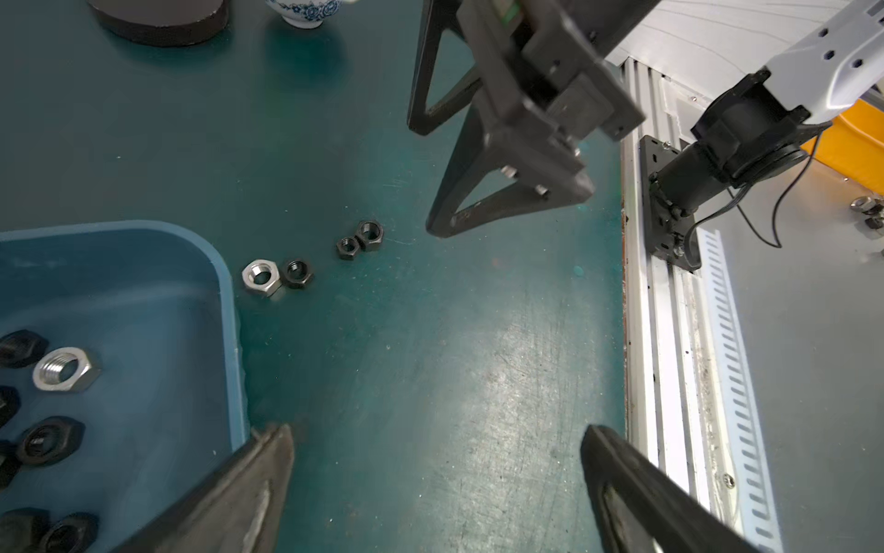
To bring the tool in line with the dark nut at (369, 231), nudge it left.
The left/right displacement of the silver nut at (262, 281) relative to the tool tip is one hundred thirty-two millimetres to the left.
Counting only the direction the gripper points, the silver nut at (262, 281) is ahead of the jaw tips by one hundred forty-three millimetres.
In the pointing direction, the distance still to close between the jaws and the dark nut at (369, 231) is one hundred ninety-six millimetres.
